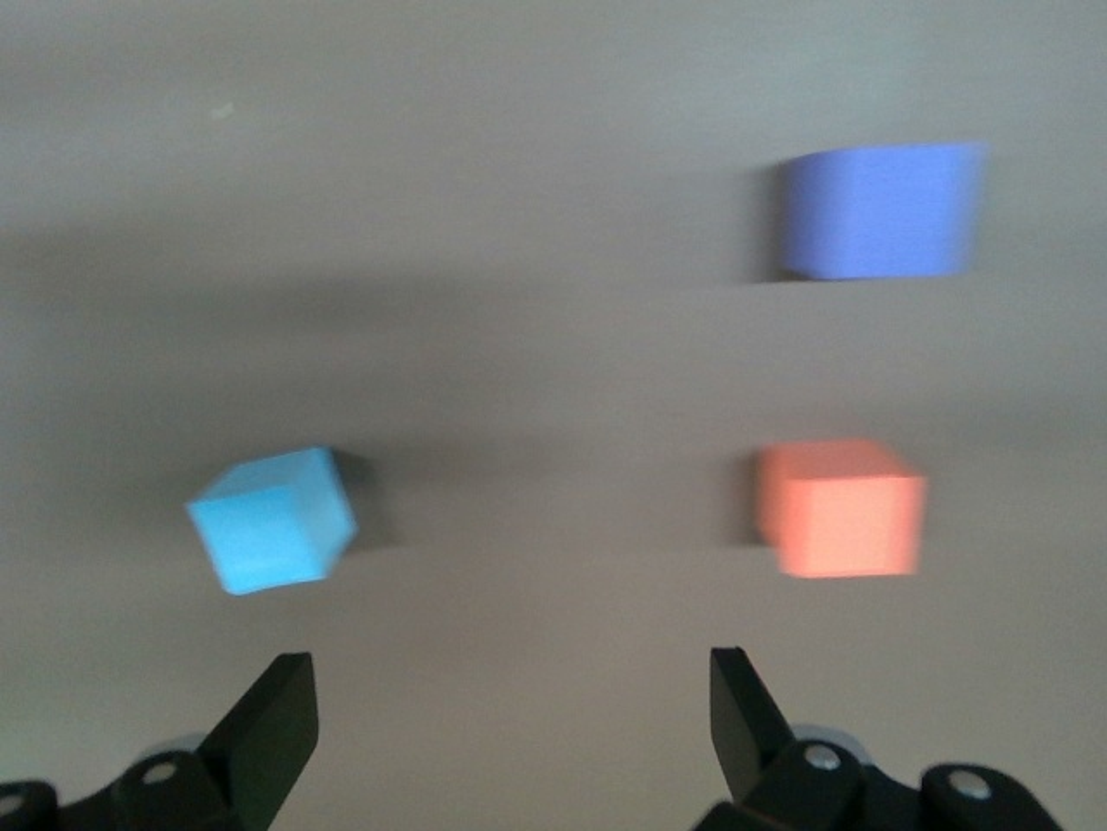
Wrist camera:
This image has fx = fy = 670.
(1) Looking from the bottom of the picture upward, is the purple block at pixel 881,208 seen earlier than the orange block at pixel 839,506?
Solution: no
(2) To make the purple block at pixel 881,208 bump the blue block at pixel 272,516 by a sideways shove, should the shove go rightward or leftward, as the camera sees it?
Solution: leftward
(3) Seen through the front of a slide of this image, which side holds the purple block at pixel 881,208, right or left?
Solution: right
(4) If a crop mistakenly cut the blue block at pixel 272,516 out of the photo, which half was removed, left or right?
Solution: left
